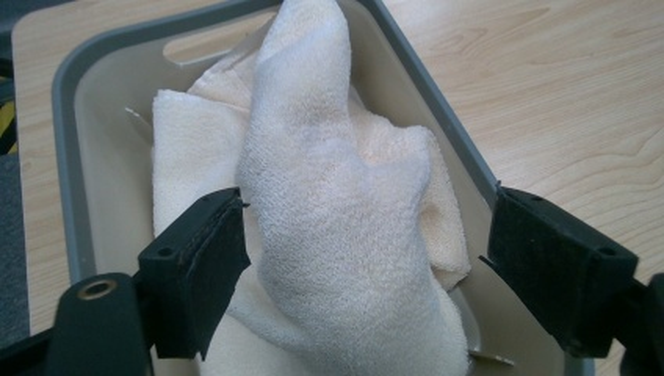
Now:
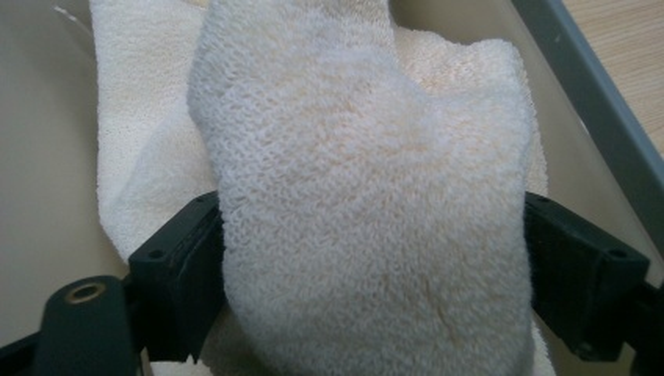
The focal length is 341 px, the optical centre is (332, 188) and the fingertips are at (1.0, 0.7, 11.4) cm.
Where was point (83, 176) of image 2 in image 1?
[143, 224]
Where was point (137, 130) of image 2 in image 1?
[181, 190]
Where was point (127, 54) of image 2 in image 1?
[177, 139]
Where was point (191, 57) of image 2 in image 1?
[221, 139]
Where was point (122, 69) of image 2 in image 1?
[173, 149]
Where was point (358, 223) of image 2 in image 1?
[328, 234]
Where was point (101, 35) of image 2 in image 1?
[159, 127]
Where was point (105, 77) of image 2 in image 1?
[160, 155]
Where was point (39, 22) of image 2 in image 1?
[117, 120]
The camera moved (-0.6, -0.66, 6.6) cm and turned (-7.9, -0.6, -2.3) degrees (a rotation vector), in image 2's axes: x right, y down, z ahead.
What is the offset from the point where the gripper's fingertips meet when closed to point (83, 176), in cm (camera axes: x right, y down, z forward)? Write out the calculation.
In image 1: (143, 224)
Lens distortion: small
Corrected for the turn = (143, 224) rotated by (7.9, 0.6, 2.3) degrees = (148, 169)
Parallax in x = 148 - 83 = 65 px
Pixels from centre = 148 - 332 = -184 px
Depth = (focal length * move right - pixels from centre * move ahead) / parallax = (341 * (-0.6) - (-184) * 6.6) / 65 = (-204.6 - (-1214.4)) / 65 = 1009.8 / 65 = 15.5 cm
Right of the camera = (x - centre x) * depth / focal length = (83 - 332) * 15.5 / 341 = -11.3 cm
Down from the camera = (y - centre y) * depth / focal length = (176 - 188) * 15.5 / 341 = -0.5 cm
Offset = (right, down, depth) - fingertips = (-11.3, -0.5, 15.5) - (1.0, 0.7, 11.4) = (-12.3, -1.2, 4.1) cm
Between the fingers? no
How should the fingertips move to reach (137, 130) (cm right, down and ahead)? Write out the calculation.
In image 1: (181, 190)
Lens distortion: small
Corrected for the turn = (181, 190) rotated by (7.9, 0.6, 2.3) degrees = (185, 137)
Parallax in x = 185 - 137 = 48 px
Pixels from centre = 185 - 332 = -147 px
Depth = (focal length * move right - pixels from centre * move ahead) / parallax = (341 * (-0.6) - (-147) * 6.6) / 48 = (-204.6 - (-970.2)) / 48 = 765.6 / 48 = 16.0 cm
Right of the camera = (x - centre x) * depth / focal length = (137 - 332) * 16.0 / 341 = -9.1 cm
Down from the camera = (y - centre y) * depth / focal length = (130 - 188) * 16.0 / 341 = -2.7 cm
Offset = (right, down, depth) - fingertips = (-9.1, -2.7, 16.0) - (1.0, 0.7, 11.4) = (-10.1, -3.4, 4.6) cm
Between the fingers? no
